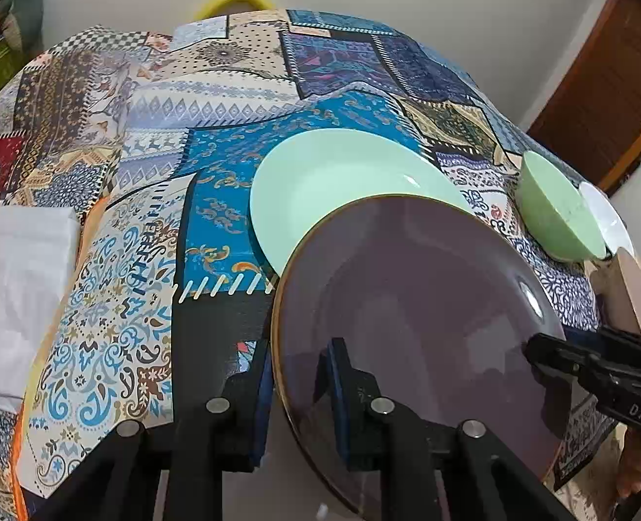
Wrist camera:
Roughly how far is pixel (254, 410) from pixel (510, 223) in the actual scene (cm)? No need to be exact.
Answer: About 27 cm.
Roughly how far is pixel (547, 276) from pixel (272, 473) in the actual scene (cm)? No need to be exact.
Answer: About 26 cm.
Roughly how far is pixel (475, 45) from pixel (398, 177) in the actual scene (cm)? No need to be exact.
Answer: About 175 cm.
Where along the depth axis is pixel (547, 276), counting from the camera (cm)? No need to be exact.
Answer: I'd estimate 22 cm.
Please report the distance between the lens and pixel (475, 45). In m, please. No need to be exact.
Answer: Roughly 1.23 m.
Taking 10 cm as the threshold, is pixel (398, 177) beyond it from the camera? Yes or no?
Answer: Yes
